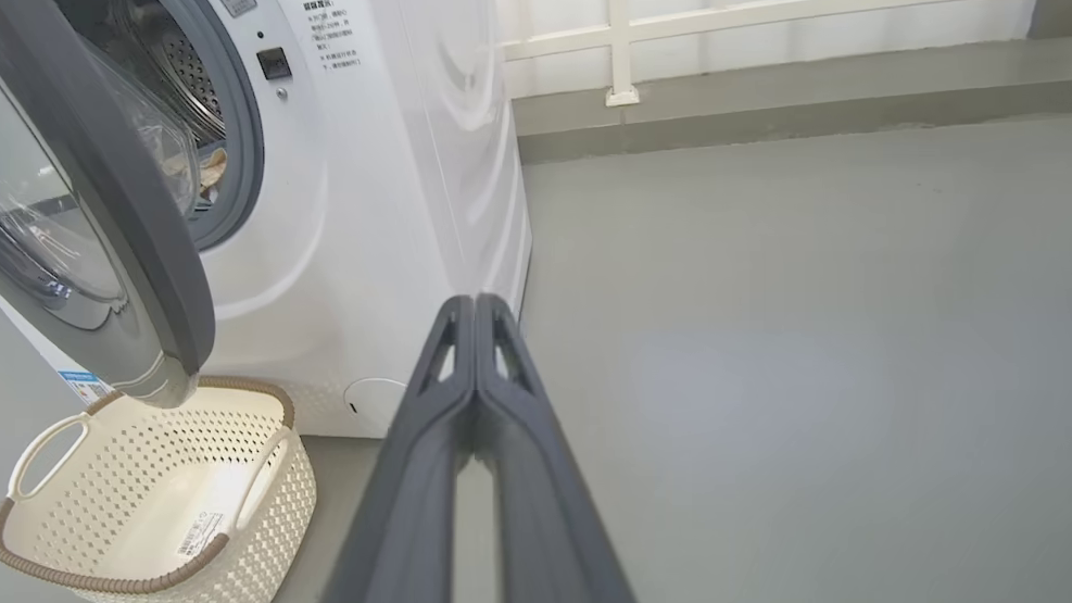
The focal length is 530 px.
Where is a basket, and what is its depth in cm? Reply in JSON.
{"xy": [87, 577], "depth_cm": 40.0}
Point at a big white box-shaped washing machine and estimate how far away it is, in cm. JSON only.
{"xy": [369, 215], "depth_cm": 42.5}
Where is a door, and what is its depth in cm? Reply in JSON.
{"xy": [87, 160], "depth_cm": 24.7}
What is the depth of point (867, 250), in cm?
69.9
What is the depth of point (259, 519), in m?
0.450
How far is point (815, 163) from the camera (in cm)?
90.2
